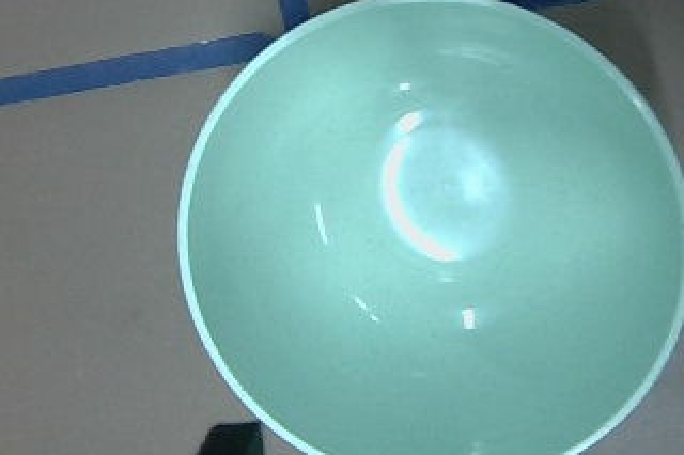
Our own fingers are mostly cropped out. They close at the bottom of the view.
I need to center on the green bowl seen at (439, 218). Shift left or right? Return JSON. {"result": "left"}
camera to the green bowl distance pls
[millimeters] Return JSON. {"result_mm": 327}
